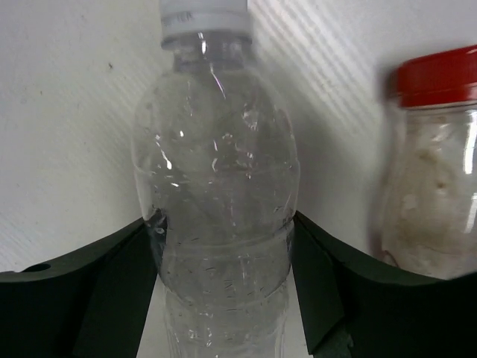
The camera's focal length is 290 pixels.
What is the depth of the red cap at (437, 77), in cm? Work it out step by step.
True span ≈ 1.7 cm
Edge pixels: (435, 54), (441, 103)
Span in the image = √((441 − 435)² + (103 − 54)²) = 49 px
Distance = focal length × true span / span in the image = 290 × 1.7 / 49 = 10.1 cm
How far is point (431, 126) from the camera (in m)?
0.110
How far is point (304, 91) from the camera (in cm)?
13.3
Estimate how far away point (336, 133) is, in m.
0.138
